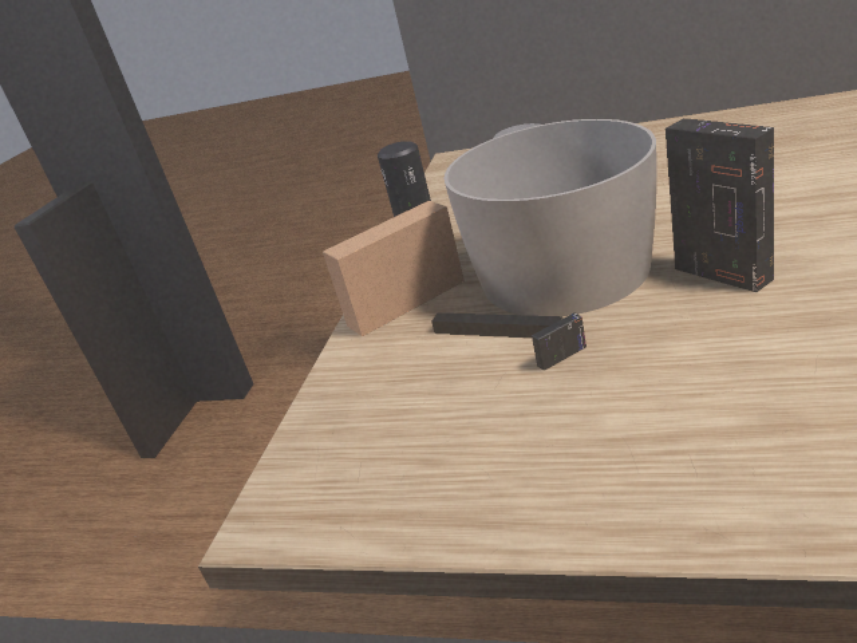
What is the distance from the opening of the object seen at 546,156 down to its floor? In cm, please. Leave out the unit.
13.7
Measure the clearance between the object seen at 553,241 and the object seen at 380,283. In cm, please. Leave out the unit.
1.1
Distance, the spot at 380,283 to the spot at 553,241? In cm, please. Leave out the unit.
20.6
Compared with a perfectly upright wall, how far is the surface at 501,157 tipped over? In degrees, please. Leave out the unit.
4
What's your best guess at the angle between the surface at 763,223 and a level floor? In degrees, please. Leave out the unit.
90
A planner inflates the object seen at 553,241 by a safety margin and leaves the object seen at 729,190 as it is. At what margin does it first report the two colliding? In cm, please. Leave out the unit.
1.0
